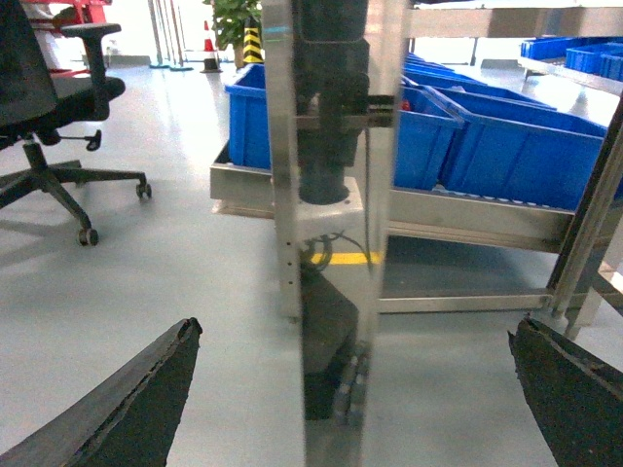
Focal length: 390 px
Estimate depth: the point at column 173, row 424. 0.089 m
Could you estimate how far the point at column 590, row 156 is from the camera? 0.834 m
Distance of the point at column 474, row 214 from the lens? 0.846 m
